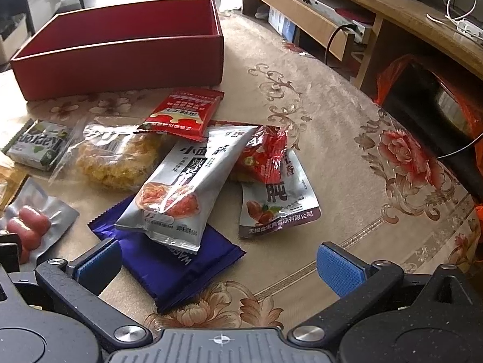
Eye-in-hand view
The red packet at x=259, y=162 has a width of 4 cm.
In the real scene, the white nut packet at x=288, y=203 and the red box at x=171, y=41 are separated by 22 cm, point to point.
